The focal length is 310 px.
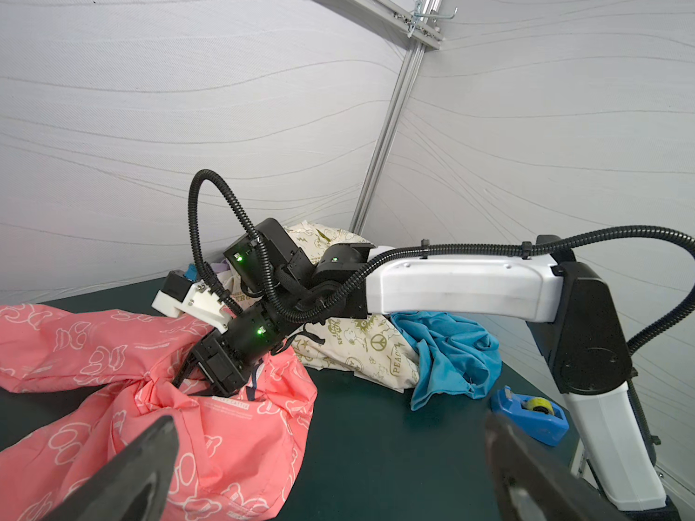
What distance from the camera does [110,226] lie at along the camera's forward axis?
19.70 inches

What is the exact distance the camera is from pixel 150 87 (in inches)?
17.50

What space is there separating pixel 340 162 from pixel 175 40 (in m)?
0.47

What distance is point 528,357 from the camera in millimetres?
760

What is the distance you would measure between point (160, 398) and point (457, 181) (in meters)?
0.75

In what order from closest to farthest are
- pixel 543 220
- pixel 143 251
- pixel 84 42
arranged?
pixel 84 42 → pixel 143 251 → pixel 543 220

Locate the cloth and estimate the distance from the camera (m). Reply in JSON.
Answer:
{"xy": [226, 452], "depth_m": 0.282}

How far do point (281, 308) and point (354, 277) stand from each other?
0.07m

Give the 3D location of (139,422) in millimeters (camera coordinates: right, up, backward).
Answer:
(-189, -137, -273)

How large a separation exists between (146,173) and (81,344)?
0.889 ft

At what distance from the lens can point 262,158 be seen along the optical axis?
657 millimetres

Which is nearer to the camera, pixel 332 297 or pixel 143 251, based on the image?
pixel 332 297

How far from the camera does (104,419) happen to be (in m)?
0.30

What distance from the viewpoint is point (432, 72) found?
2.614 feet

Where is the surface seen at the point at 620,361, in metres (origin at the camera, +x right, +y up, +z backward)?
(0.231, -0.080, -0.278)

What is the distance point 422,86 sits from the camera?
2.691 ft

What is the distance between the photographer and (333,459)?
445 mm
